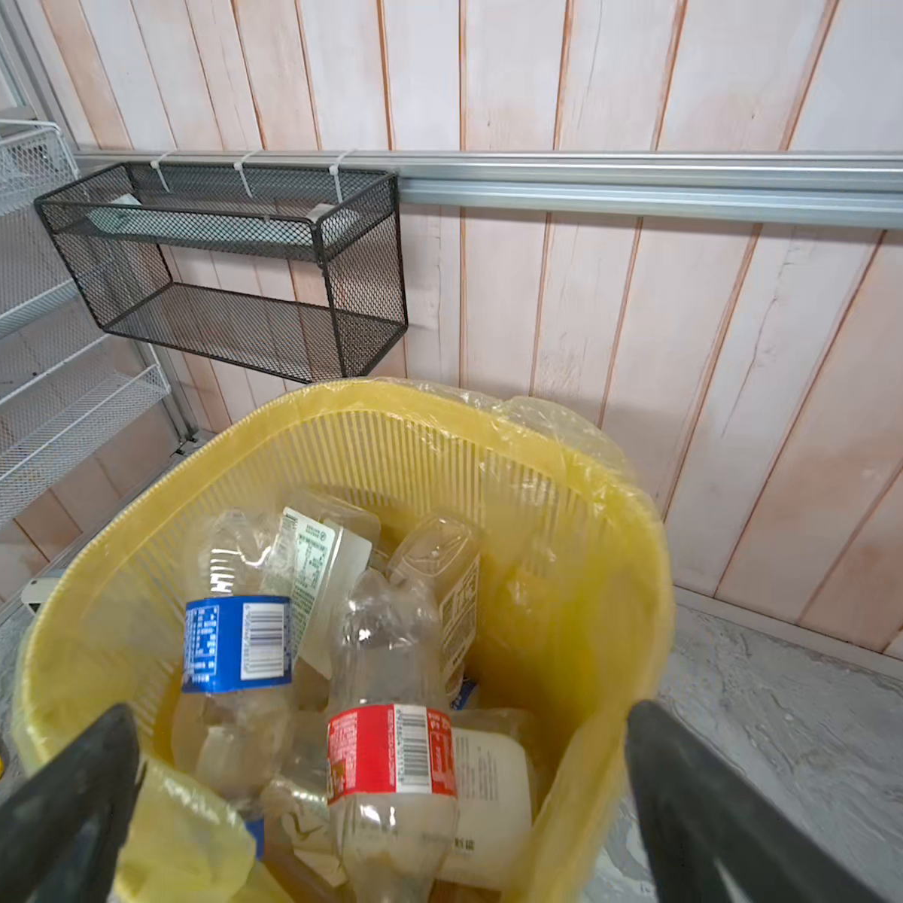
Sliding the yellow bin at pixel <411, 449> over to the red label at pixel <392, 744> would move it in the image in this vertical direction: down.
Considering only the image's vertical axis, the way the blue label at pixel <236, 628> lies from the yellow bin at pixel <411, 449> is down.
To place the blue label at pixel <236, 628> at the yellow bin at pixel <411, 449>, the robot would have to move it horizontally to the right in the image.
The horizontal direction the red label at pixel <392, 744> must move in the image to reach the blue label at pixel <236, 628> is left.
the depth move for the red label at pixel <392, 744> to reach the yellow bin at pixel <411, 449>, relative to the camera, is farther
